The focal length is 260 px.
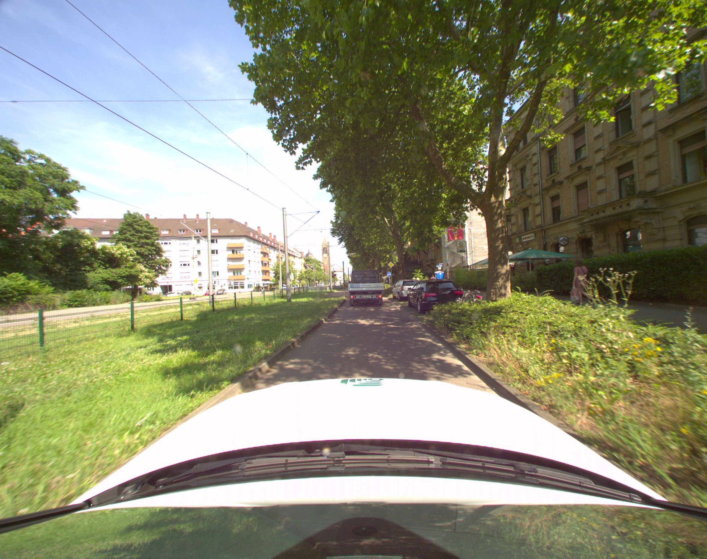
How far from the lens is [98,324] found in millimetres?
14026

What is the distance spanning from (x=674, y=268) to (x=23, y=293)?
141ft

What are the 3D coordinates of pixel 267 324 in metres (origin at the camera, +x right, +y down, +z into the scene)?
(-3.31, 1.69, 9.64)

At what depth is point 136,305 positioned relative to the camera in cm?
970

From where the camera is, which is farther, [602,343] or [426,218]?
[426,218]

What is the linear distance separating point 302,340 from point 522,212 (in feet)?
85.6

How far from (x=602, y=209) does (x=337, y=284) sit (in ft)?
150

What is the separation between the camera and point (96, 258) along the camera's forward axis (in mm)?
35673

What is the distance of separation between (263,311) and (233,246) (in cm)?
6298

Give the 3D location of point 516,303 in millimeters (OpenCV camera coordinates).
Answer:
(3775, 596, 6316)

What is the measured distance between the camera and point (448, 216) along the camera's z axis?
1092cm

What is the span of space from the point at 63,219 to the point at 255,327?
104 feet

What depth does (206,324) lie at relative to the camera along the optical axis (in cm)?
1063

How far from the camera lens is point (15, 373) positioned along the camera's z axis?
5027 mm

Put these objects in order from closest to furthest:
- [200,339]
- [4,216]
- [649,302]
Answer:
[200,339] → [649,302] → [4,216]

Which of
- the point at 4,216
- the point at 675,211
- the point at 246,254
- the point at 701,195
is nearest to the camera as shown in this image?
the point at 701,195

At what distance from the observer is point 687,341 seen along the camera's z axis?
352cm

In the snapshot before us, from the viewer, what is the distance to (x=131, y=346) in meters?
7.22

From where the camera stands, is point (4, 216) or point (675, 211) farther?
point (4, 216)

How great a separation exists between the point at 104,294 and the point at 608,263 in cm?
4780

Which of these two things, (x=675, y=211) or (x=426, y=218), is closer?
(x=426, y=218)

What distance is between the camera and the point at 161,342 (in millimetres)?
7640

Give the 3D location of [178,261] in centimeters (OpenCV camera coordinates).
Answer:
(-4658, -416, 6843)
